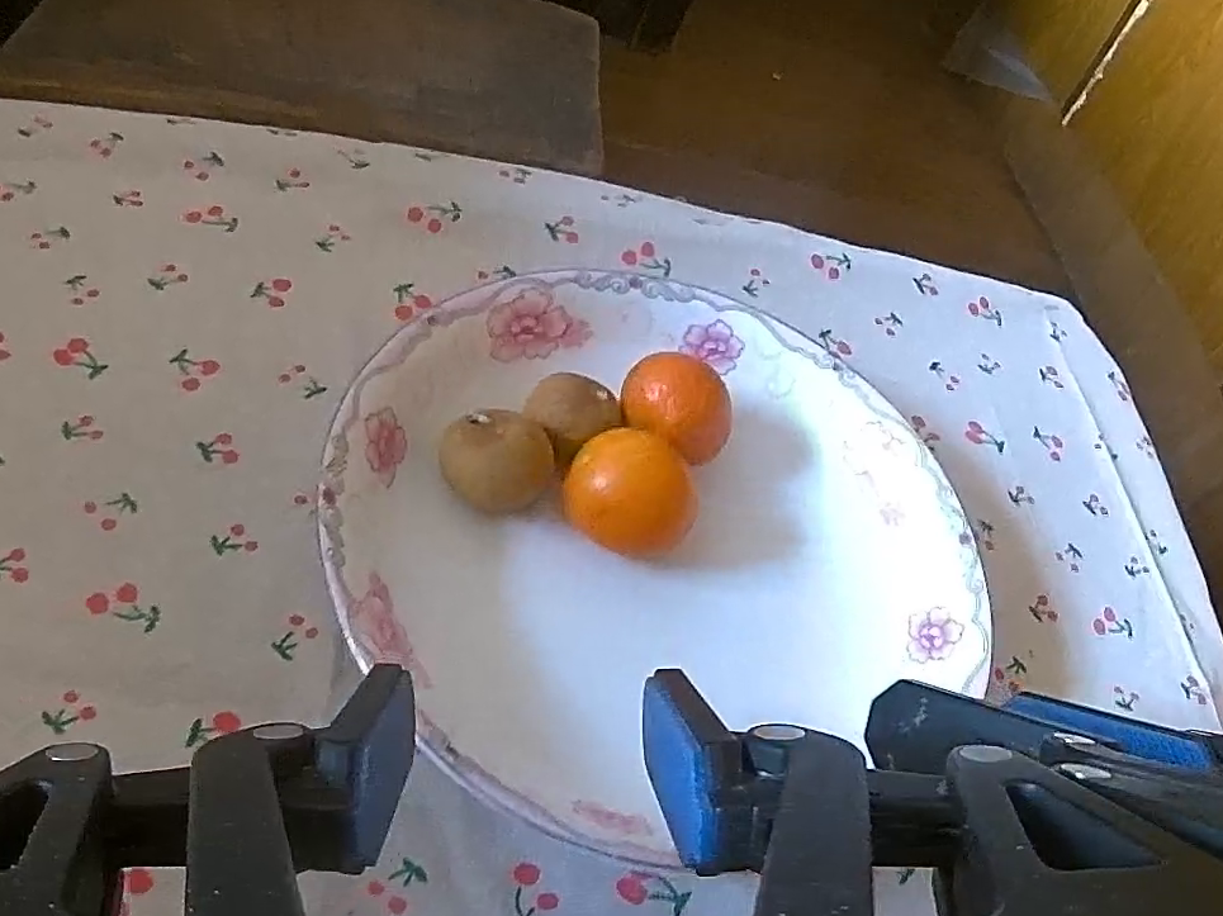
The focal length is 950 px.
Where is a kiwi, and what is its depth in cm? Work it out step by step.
Location: (491, 458)
Edge pixels: (442, 472), (551, 450)
Size in the image = sqrt((551 - 442)^2 + (472 - 450)^2) = 111 px
Actual size ≈ 2.9 cm
Depth = focal length * actual size / size in the image = 950 * 2.9 / 111 = 24.8 cm
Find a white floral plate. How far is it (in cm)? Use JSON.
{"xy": [823, 578], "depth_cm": 27.3}
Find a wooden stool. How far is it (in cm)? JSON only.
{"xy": [237, 34], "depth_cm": 38.4}
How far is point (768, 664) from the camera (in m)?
0.25
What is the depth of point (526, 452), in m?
0.25
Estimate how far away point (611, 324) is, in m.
0.29
